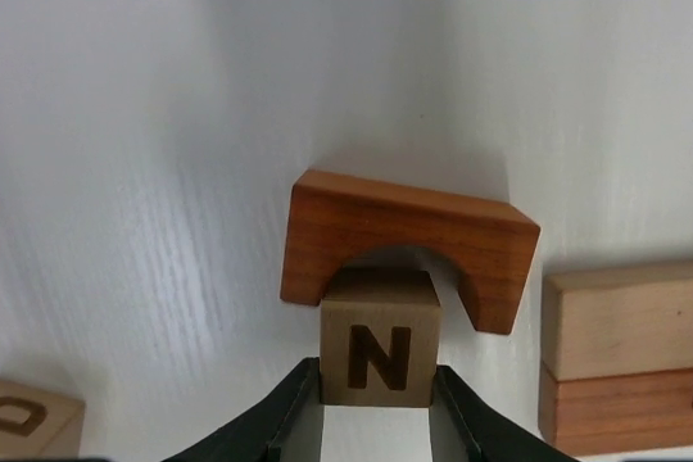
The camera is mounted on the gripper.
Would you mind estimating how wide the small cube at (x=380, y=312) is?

29 millimeters

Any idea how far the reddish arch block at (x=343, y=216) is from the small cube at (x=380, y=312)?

24 millimeters

